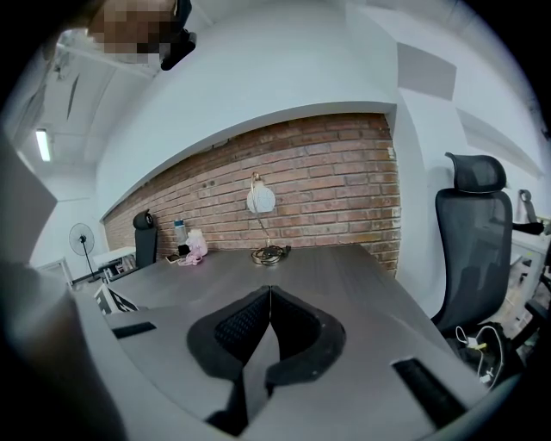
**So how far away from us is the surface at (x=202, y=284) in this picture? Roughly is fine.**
about 415 millimeters

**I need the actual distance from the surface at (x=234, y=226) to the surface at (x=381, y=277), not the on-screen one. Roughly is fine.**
about 740 millimeters

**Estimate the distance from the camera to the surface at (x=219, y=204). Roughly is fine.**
about 772 millimeters

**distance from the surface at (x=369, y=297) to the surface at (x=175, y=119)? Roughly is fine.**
about 1300 millimeters

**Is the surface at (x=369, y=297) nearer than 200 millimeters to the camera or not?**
no

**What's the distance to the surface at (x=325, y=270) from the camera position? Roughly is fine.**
about 427 millimeters

